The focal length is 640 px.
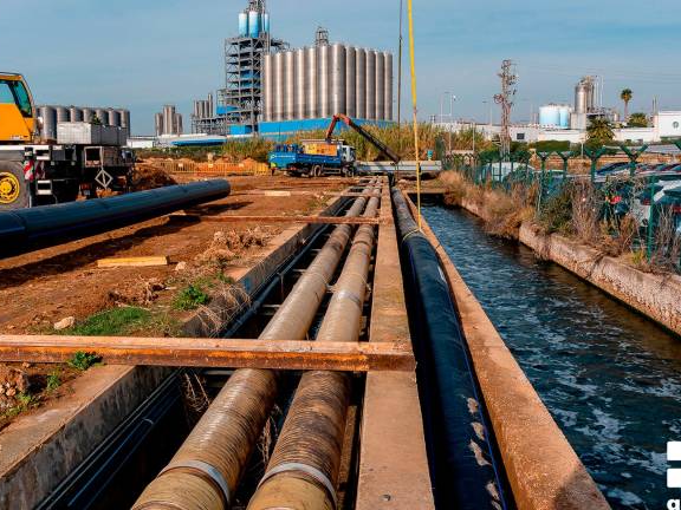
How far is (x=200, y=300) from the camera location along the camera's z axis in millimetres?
6778

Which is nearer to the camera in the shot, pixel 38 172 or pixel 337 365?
pixel 337 365

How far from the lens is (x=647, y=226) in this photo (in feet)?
42.1

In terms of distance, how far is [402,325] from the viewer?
6.26 metres

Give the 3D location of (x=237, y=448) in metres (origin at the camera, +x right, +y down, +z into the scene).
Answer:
(-0.65, 1.22, 4.00)

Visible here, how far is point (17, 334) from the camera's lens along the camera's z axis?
546 centimetres

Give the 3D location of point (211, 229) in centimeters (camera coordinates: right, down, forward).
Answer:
(-292, -57, 1423)

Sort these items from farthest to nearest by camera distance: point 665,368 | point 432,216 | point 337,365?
1. point 432,216
2. point 665,368
3. point 337,365

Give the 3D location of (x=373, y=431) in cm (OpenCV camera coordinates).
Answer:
(20, 111, 404)

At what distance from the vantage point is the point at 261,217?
14559 millimetres

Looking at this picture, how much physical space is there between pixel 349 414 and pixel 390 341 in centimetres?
147

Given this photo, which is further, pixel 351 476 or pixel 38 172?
pixel 38 172

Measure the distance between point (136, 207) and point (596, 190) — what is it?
10.5 m

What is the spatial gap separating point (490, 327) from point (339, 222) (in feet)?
23.8

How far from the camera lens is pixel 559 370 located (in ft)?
29.1

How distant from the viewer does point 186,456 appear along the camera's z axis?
144 inches

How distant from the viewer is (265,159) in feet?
179

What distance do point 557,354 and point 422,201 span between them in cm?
2836

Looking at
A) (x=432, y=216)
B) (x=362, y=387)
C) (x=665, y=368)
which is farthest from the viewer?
(x=432, y=216)

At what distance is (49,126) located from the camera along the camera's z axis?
18.3 metres

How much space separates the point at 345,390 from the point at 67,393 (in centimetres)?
200

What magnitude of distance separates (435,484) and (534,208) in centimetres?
1723
